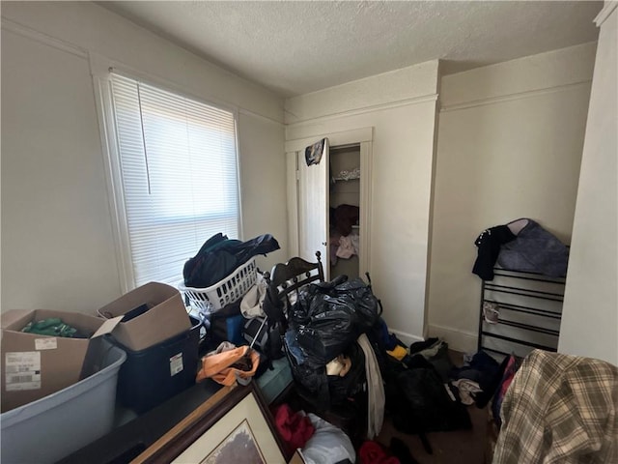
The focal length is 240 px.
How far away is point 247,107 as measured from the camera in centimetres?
227

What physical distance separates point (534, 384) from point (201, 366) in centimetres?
138

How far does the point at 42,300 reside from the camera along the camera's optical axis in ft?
4.04

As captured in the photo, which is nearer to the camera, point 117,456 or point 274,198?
point 117,456

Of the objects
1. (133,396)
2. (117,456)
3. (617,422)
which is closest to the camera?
(617,422)

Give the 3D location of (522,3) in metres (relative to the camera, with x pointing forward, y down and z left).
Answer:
(1.33, -1.25, -1.17)

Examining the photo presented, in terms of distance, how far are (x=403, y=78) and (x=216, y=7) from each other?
4.82 ft

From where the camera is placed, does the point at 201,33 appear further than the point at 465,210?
No

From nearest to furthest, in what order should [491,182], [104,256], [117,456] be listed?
[117,456], [104,256], [491,182]

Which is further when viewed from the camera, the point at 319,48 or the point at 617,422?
the point at 319,48

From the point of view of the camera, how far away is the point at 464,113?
2.09m

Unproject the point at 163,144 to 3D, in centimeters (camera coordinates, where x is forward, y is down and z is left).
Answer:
(169, -61, 101)

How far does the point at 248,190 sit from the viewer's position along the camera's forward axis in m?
2.36

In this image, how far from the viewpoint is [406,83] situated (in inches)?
80.0

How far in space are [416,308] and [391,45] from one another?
2.13m

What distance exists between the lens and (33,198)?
46.5 inches

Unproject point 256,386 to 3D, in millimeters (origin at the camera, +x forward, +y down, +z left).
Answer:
(1154, 729, 249)

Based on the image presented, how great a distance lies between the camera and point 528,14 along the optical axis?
1402 millimetres

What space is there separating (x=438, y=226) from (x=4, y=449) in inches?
108

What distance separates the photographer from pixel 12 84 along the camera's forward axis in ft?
3.61

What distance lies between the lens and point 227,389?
111 centimetres

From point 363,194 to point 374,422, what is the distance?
5.70ft

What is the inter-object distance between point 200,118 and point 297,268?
1.39m
